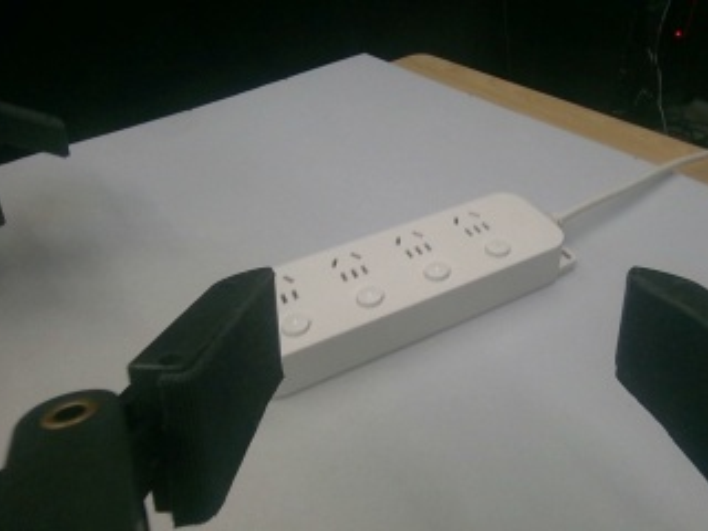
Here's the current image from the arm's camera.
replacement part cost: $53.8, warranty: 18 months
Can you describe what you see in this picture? A white power strip with a cord lies on a pale-covered table between your dark gripper fingers, with a dark background behind.
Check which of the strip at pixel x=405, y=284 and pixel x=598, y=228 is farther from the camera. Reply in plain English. Pixel x=598, y=228 lies farther out.
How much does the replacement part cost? $53.8
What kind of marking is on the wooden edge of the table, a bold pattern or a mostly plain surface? Mostly plain surface
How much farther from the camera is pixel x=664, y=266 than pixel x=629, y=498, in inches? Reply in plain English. 4.0 in behind.
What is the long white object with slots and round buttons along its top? It is a power strip.
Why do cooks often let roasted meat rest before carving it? Resting helps the meat hold on to its juices when it is cut.
